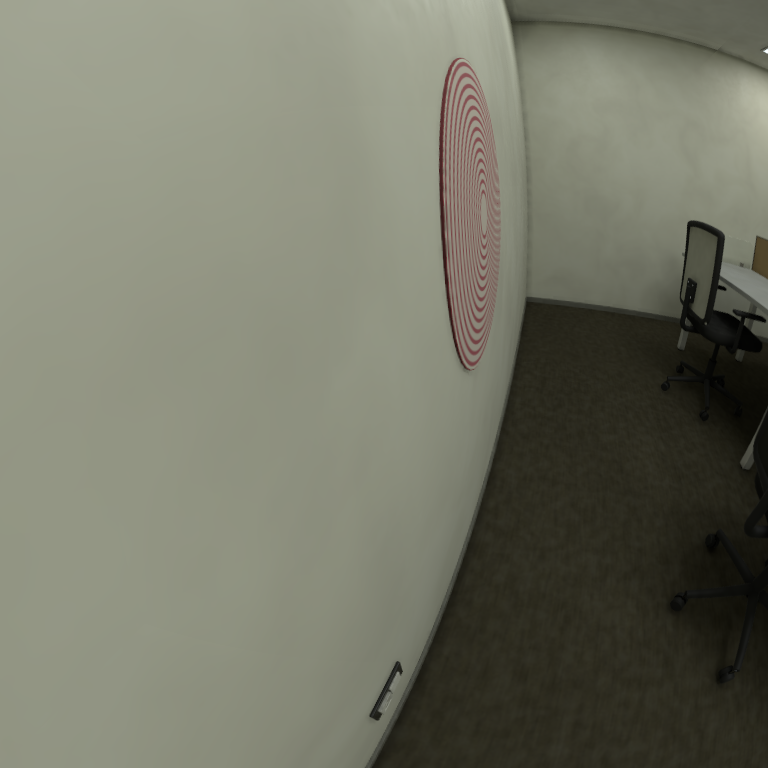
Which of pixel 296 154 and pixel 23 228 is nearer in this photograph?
pixel 23 228

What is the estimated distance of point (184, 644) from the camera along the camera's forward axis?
0.367 feet

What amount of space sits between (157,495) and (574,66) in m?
3.549

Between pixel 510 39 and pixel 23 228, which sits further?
pixel 510 39

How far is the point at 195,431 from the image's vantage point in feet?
0.398

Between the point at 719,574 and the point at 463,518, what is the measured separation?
1056mm

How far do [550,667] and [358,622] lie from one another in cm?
83.7

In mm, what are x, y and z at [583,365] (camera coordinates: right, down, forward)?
(1288, -119, 2039)

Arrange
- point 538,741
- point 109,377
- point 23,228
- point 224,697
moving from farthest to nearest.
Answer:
point 538,741 > point 224,697 > point 109,377 > point 23,228

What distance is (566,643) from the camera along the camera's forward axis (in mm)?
742

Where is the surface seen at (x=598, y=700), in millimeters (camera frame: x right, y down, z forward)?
(585, 864, 559)

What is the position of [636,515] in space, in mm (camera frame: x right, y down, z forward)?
(979, 510, 1065)

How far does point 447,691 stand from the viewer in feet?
2.272

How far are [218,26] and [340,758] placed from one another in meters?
0.761

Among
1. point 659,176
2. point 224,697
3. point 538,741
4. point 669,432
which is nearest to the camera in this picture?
point 224,697

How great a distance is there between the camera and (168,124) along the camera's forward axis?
0.268ft

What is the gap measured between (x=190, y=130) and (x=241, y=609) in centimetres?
21.7

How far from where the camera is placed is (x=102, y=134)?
0.205ft

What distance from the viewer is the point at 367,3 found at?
0.509 ft

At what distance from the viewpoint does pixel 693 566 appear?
80.2cm

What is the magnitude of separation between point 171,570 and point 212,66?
200 millimetres

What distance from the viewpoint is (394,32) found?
19.9 centimetres

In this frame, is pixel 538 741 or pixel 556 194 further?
pixel 556 194
